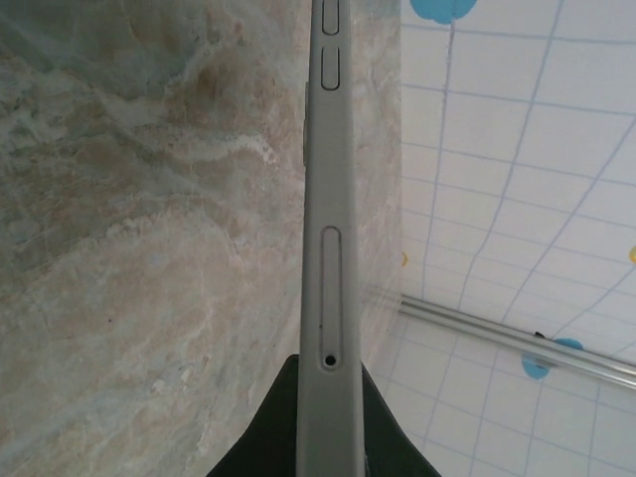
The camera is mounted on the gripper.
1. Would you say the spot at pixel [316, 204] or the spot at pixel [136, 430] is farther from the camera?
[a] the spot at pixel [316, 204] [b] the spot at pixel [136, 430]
b
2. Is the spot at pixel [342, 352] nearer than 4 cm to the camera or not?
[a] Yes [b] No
b
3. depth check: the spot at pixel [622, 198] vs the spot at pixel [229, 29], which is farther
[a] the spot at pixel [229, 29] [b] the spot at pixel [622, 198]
b
